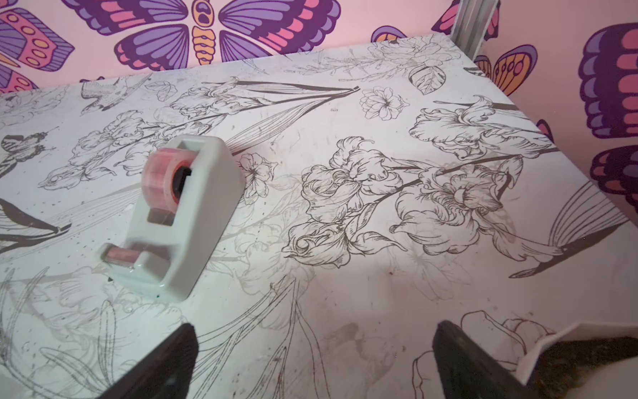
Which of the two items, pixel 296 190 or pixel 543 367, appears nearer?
pixel 543 367

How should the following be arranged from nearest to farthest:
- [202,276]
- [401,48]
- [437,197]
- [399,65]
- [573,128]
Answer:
[202,276] < [437,197] < [573,128] < [399,65] < [401,48]

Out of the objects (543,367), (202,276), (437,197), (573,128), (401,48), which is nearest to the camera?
(543,367)

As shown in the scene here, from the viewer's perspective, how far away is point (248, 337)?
15.5cm

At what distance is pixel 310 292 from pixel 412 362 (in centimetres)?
7.2

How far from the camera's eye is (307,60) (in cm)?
36.7

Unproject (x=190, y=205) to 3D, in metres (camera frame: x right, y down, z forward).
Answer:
(-0.092, 0.004, 0.171)

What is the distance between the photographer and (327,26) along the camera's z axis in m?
0.366

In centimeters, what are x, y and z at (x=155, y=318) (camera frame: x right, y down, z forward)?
(-11.4, 7.7, 16.6)

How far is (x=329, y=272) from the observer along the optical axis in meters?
0.176

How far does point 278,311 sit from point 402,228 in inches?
4.33

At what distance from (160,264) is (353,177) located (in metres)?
0.163

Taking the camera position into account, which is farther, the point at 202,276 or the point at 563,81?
the point at 563,81

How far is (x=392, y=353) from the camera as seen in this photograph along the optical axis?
14.5 cm

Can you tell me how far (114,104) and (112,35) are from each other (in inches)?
3.87

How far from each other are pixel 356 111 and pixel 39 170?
0.365 metres

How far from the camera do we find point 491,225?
190 mm

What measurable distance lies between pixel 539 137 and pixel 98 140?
487 millimetres

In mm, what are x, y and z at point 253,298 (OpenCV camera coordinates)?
(-47, 65, 169)

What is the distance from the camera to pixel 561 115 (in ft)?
0.888

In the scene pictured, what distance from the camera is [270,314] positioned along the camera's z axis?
0.162 m

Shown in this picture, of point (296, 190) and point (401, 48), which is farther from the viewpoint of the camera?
point (401, 48)

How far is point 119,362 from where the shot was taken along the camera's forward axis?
5.96 inches
